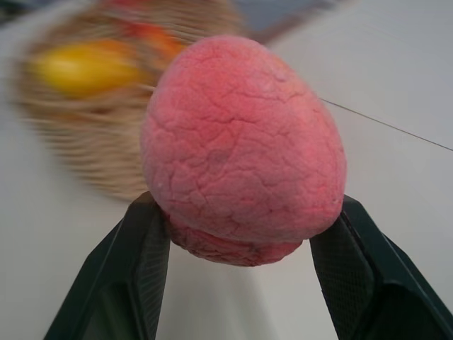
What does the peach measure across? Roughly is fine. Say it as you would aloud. five centimetres
